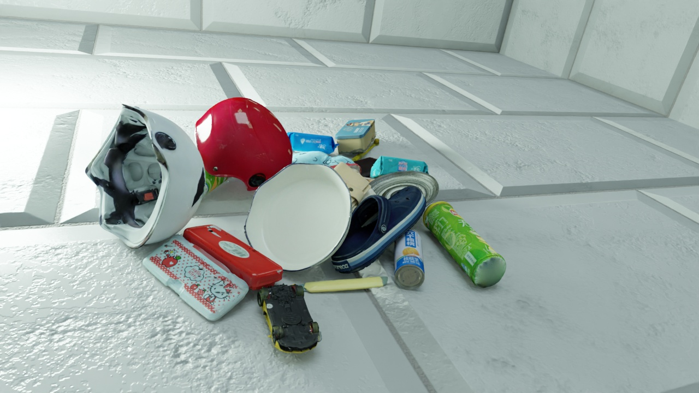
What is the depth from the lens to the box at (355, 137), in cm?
144.5
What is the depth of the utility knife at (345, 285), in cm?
86.2
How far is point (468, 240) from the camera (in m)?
0.95
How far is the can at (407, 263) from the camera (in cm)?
93.2
